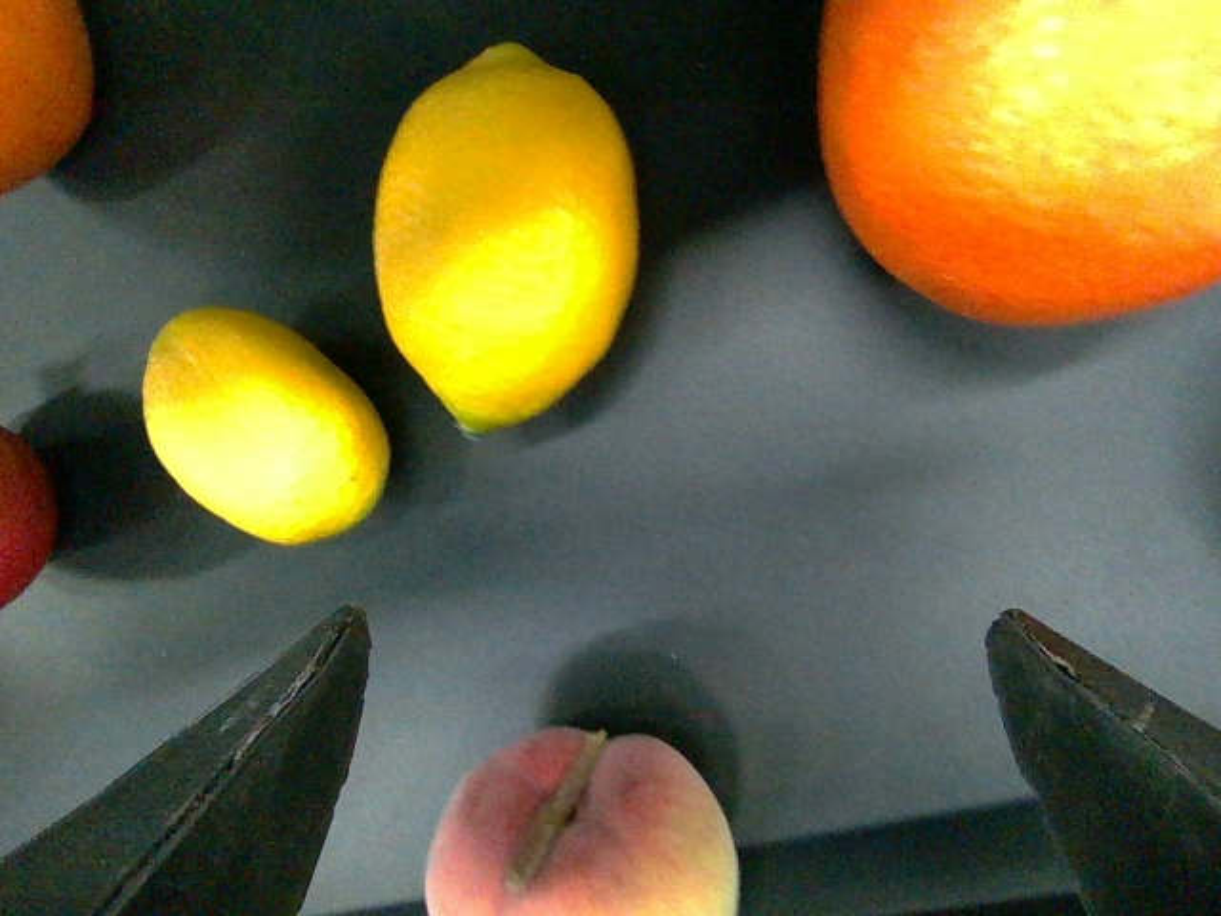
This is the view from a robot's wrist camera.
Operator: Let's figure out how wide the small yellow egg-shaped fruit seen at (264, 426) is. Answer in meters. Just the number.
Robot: 0.053
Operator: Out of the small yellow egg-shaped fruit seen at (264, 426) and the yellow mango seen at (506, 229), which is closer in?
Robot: yellow mango
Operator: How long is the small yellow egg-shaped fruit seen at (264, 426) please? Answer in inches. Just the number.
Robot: 3.1
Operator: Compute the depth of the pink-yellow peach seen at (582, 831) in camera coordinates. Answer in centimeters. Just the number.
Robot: 18.1
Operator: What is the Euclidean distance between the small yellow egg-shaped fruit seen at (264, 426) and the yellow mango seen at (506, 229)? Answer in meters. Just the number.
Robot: 0.089
